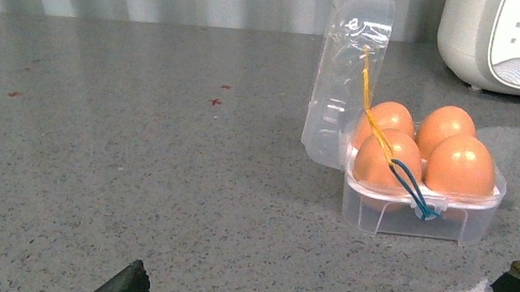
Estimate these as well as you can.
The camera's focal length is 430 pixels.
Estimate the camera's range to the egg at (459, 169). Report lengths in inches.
Its depth is about 9.7 in.
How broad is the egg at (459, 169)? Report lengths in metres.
Best guess: 0.037 m.
